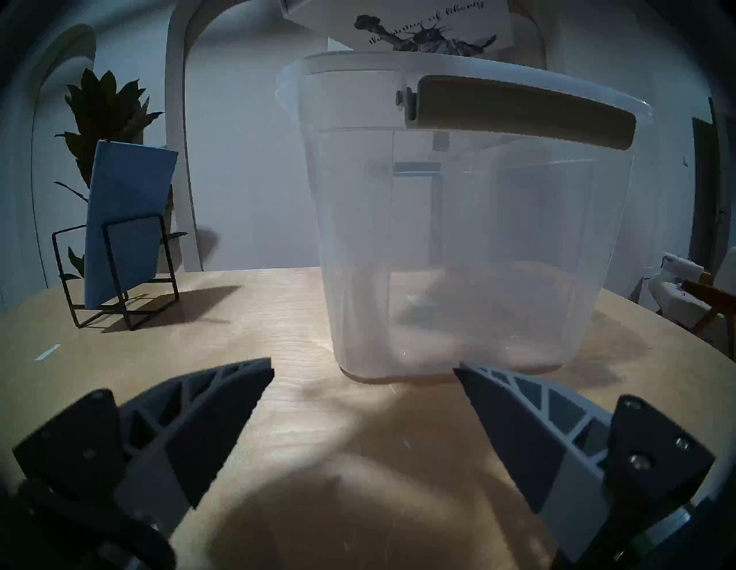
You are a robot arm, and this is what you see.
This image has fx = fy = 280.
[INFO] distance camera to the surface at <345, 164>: 16 centimetres
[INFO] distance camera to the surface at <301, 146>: 143 centimetres
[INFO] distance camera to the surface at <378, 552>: 11 centimetres
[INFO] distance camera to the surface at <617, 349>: 26 centimetres
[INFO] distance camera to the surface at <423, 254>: 18 centimetres
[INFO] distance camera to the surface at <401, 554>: 11 centimetres
